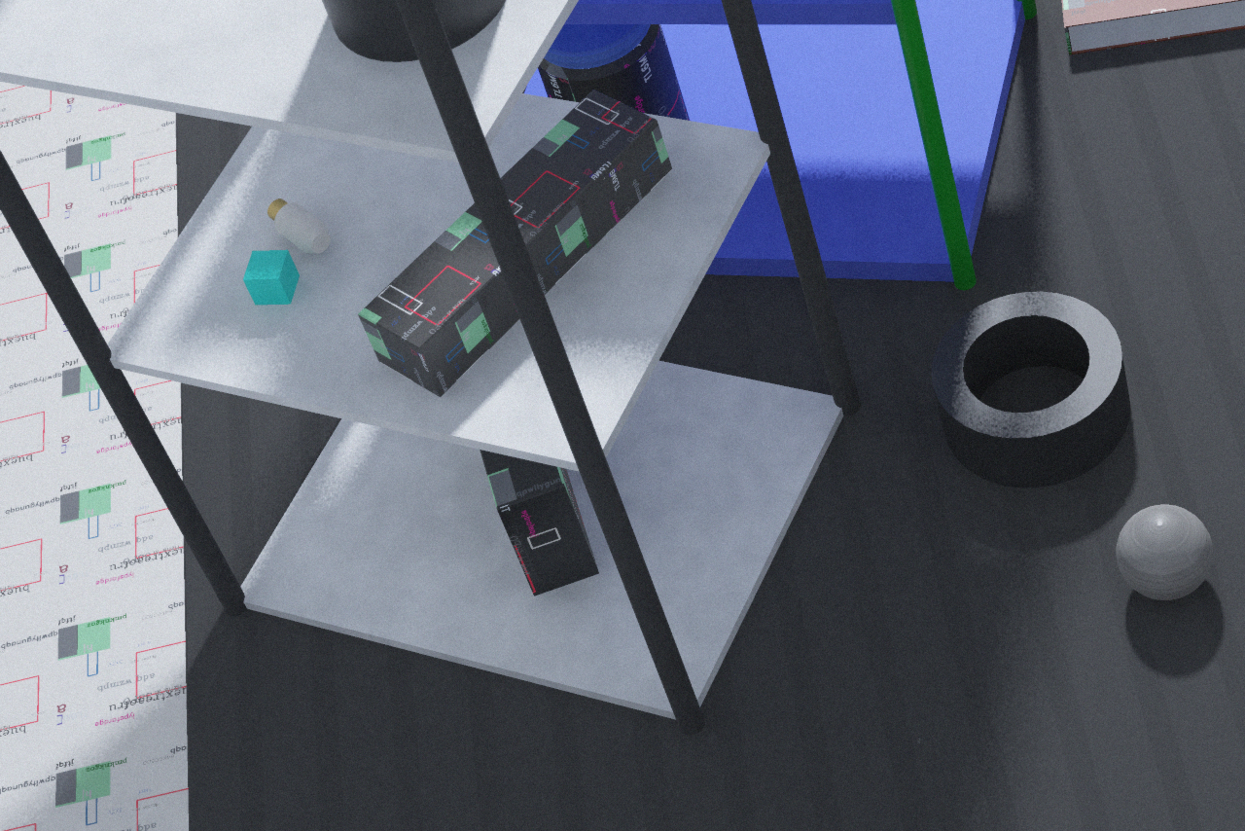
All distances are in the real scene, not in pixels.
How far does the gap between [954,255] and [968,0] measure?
0.249 m

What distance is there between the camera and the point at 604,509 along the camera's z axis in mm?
1615

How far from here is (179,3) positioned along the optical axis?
1.545m

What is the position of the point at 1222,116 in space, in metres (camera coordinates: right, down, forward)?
(0.390, -0.194, 1.989)

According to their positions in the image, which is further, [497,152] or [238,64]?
[497,152]

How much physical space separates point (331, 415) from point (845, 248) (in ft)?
1.426

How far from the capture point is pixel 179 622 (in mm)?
2899

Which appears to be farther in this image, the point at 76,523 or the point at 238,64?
the point at 76,523

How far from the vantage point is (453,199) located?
1.751 meters

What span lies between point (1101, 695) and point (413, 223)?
18.62 inches

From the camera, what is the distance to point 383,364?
1.682 metres

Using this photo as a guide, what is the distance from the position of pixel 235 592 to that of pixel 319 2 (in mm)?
501

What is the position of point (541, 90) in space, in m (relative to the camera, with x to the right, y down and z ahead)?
(-0.057, -0.226, 2.130)

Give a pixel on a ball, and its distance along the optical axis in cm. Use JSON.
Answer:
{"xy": [1164, 552], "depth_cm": 172.0}

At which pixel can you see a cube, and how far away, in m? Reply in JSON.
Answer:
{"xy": [271, 277], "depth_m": 1.714}

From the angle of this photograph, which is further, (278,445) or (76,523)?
(76,523)

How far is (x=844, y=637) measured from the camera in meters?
1.795

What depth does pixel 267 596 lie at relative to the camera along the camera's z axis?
1.907 meters

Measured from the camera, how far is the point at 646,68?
77.11 inches
